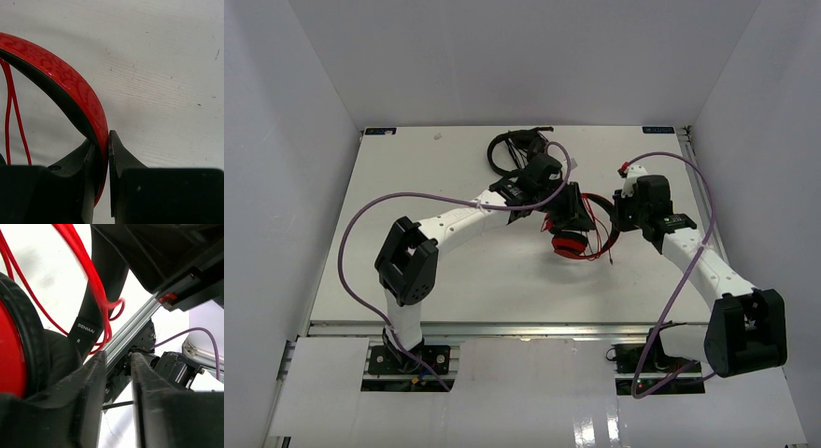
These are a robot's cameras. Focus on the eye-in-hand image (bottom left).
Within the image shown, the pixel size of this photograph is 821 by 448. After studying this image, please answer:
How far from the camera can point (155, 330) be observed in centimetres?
56.4

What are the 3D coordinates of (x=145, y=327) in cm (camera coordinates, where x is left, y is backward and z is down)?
(-7.5, -51.1, -2.0)

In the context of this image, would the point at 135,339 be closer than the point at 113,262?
No

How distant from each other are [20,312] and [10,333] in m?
0.01

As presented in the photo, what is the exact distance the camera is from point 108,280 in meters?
0.20

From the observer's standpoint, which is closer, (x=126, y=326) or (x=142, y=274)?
(x=142, y=274)

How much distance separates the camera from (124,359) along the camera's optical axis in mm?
475

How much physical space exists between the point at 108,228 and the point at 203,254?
3.09 inches

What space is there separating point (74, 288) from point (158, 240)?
0.635 ft

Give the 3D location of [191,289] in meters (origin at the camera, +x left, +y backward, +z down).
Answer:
(-0.056, -0.158, -0.033)

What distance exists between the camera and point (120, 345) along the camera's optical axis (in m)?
0.46

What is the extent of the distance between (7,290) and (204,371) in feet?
1.25

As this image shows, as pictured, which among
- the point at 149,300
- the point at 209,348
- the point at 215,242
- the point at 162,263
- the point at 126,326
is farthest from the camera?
the point at 209,348

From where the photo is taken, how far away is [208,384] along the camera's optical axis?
391 mm

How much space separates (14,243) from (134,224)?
6.00 inches

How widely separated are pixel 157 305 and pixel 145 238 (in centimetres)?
38.5

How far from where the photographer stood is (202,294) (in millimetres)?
150

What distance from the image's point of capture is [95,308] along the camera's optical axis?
0.699 ft

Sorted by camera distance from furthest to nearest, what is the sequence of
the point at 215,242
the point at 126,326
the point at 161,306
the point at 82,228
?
1. the point at 161,306
2. the point at 126,326
3. the point at 82,228
4. the point at 215,242

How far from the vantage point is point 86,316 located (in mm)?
222

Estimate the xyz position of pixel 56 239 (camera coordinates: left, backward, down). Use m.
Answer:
(0.069, -0.283, -0.119)

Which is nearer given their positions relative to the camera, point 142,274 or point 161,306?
point 142,274

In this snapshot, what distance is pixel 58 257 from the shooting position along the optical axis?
0.961 ft
